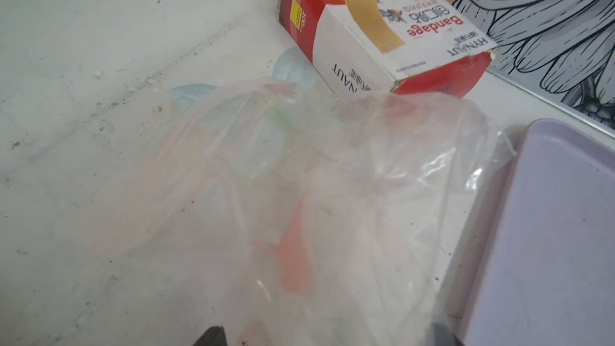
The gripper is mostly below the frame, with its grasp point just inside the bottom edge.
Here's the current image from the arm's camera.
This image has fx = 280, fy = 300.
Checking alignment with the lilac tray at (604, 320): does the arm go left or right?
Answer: Right!
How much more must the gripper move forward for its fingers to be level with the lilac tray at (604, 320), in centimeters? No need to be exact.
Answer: I'd say 5 centimeters.
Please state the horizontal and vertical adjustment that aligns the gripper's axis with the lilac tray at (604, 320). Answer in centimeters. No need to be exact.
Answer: Shift 15 centimeters to the right and 5 centimeters down.
